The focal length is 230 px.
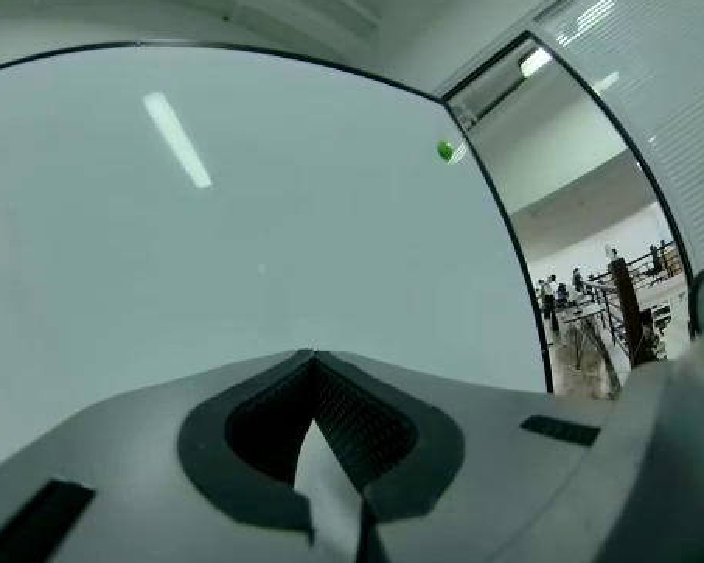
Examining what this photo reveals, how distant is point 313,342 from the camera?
17.2 centimetres

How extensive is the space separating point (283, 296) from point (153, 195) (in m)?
0.134

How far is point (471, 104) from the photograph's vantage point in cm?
248.2

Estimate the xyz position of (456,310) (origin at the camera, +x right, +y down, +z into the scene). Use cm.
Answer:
(10.8, 3.2, 24.3)

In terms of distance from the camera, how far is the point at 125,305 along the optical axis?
0.116 m

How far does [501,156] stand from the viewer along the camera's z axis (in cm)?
262.1

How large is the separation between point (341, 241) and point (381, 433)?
0.154 metres

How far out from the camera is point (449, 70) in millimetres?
1041

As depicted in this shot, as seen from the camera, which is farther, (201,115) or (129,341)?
(201,115)

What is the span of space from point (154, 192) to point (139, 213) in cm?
2.3

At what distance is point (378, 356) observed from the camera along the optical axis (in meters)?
0.193

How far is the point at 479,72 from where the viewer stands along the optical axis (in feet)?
3.213

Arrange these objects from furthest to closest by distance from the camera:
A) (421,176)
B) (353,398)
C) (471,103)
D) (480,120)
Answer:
(480,120), (471,103), (421,176), (353,398)

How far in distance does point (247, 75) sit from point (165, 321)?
0.296 meters

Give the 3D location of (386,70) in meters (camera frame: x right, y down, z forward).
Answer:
(0.330, -1.581, 1.371)

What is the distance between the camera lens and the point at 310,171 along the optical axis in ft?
0.677

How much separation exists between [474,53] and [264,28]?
5.600 feet

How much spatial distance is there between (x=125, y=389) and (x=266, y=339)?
0.337 feet

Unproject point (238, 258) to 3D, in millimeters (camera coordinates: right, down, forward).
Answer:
(-84, -15, 160)

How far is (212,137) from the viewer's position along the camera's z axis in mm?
167

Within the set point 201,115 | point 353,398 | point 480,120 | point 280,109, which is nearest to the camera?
point 353,398

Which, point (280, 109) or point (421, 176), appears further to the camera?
point (421, 176)
